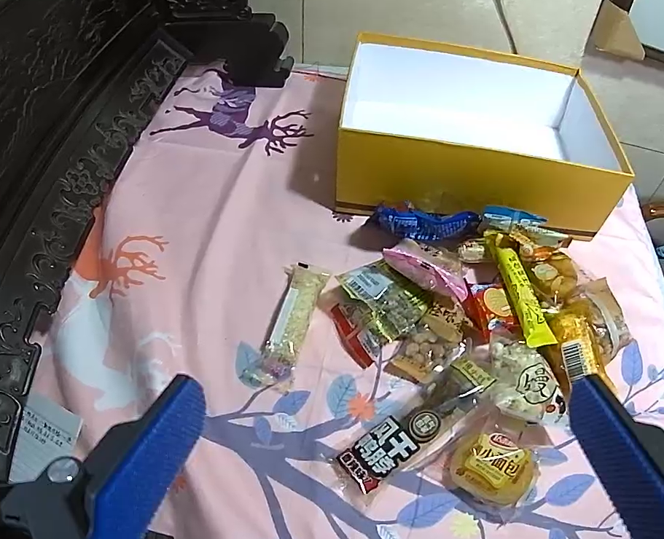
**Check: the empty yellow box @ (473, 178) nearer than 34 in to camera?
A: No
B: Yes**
B: Yes

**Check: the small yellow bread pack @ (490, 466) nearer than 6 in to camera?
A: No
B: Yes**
A: No

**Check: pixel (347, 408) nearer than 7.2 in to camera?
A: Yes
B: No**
B: No

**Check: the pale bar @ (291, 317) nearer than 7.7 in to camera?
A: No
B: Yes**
A: No

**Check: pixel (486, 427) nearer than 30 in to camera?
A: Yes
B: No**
A: Yes

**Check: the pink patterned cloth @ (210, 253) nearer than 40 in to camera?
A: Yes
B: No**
A: Yes

